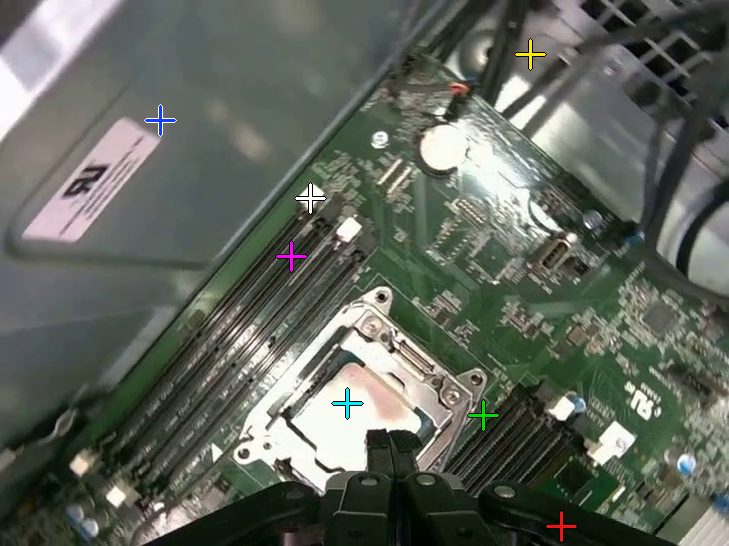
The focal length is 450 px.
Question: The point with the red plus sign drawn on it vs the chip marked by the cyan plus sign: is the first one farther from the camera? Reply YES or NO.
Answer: NO.

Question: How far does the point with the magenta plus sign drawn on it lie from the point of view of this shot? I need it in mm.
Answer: 199 mm.

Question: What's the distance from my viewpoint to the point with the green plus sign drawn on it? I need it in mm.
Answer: 202 mm.

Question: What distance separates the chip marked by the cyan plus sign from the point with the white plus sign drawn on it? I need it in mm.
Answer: 88 mm.

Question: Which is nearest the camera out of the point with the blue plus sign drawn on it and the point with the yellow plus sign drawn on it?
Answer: The point with the blue plus sign drawn on it.

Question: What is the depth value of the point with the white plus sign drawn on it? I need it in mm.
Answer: 184 mm.

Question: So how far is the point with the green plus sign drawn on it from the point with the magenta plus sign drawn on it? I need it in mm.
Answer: 111 mm.

